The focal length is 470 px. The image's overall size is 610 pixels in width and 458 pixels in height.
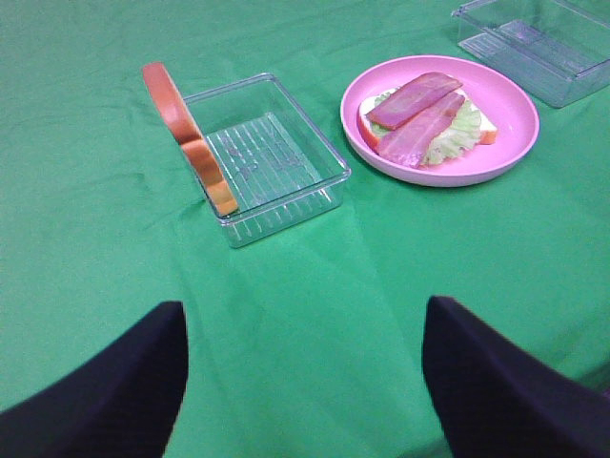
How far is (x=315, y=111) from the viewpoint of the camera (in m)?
0.576

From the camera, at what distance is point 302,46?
2.218 feet

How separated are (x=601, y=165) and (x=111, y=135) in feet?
1.786

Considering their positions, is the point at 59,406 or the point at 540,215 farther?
the point at 540,215

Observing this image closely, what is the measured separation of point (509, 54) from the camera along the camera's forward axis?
1.937 feet

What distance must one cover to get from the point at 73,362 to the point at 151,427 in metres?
0.331

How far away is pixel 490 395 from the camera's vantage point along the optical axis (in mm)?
85

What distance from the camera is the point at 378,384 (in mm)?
357

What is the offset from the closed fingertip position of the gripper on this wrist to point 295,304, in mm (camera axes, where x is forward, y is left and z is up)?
(282, 6, -51)

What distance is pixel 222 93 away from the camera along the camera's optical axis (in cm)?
53.6

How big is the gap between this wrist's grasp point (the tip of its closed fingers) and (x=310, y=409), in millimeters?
254

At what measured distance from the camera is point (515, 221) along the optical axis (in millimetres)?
452

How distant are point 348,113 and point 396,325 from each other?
0.825 ft

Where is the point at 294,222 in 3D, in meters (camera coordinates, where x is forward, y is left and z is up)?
(0.457, 0.008, -0.014)

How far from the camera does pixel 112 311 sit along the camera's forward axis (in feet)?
1.335

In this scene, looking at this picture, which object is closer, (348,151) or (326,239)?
(326,239)

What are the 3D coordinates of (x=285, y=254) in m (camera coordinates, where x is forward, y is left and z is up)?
(0.438, 0.016, -0.043)

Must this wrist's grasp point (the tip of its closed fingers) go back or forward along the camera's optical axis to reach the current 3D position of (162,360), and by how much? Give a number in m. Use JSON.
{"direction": "back", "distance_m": 0.020}

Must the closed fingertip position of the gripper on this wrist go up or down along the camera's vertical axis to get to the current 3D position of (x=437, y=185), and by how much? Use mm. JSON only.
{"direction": "up", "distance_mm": 54}

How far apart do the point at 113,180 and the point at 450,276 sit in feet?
1.180

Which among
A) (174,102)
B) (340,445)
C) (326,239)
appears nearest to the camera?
(340,445)

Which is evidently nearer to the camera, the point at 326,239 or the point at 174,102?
the point at 174,102

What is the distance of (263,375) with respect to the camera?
14.35 inches

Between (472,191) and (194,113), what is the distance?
0.314 metres

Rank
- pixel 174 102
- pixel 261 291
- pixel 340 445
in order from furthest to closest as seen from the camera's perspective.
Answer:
pixel 261 291 → pixel 174 102 → pixel 340 445

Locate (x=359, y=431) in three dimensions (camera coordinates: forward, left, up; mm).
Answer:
(336, -40, -158)

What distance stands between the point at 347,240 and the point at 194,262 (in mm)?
144
